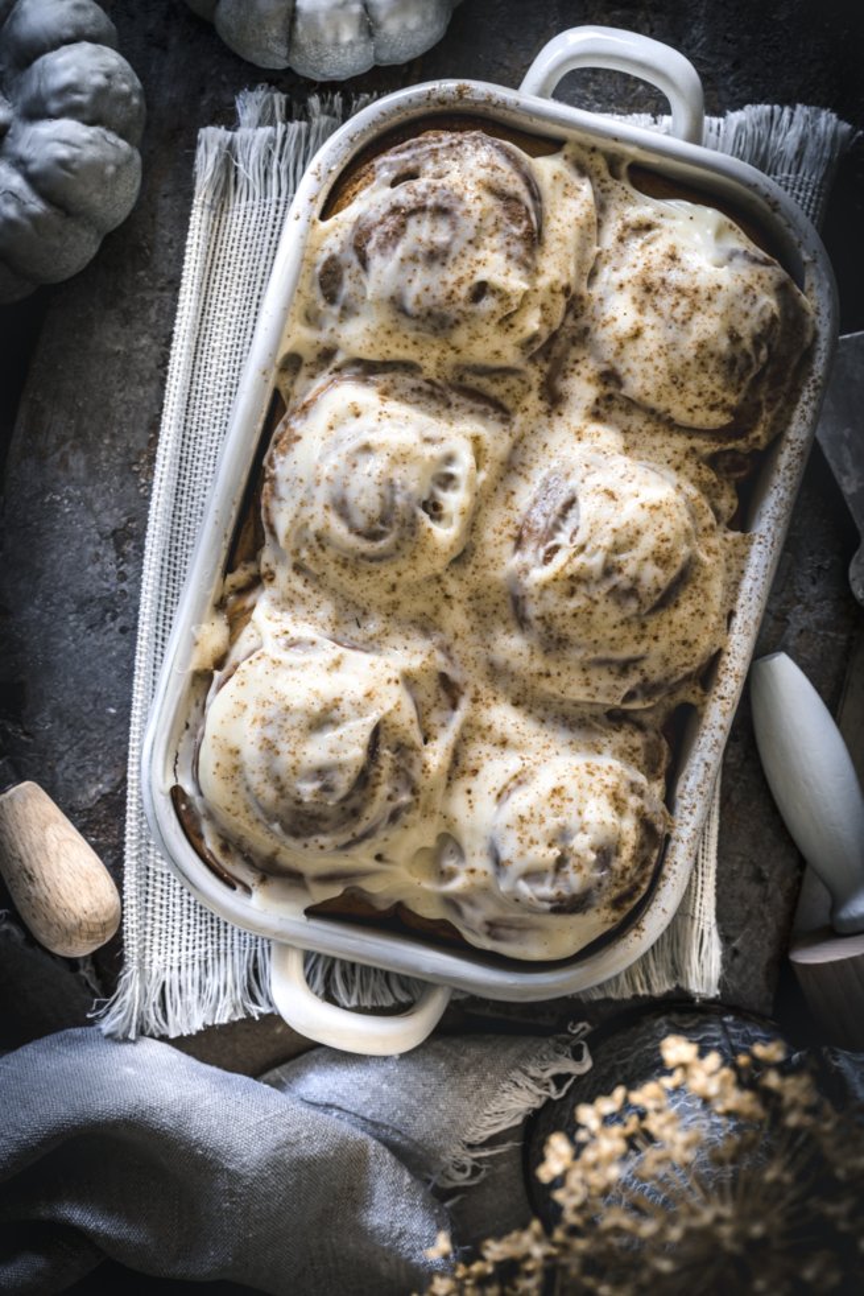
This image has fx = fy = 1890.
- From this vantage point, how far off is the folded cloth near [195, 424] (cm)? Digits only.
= 70.3
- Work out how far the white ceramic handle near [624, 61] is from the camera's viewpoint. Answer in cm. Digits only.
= 63.1
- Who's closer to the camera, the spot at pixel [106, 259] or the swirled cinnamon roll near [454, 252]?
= swirled cinnamon roll near [454, 252]
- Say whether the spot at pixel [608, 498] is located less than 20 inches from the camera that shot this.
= no
